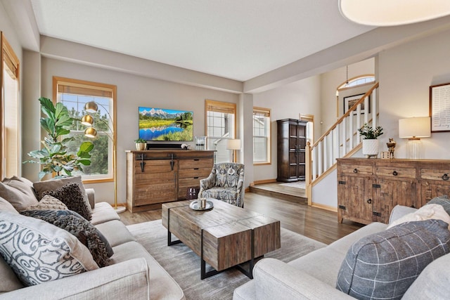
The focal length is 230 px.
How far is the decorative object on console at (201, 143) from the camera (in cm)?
528.5
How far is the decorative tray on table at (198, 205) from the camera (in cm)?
270.1
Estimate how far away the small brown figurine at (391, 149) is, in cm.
314.5
